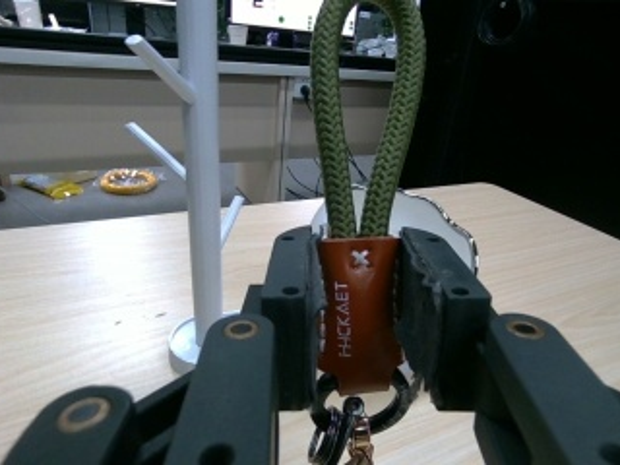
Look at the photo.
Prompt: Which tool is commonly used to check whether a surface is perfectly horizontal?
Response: A spirit level.

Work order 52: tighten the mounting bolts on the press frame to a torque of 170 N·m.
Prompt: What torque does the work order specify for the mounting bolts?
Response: 170 N·m.

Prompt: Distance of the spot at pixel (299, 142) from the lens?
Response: 169.1 cm

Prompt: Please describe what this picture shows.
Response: A dark gripper holds a keychain with a green braided cord loop and a brown tab above a light wooden table, beside a white branched stand.

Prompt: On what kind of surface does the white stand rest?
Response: A light wood-look tabletop.

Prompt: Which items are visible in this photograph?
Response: A keychain, a white branched stand, a pale object with a scalloped rim, a table, gripper jaws and some items in the background are visible.

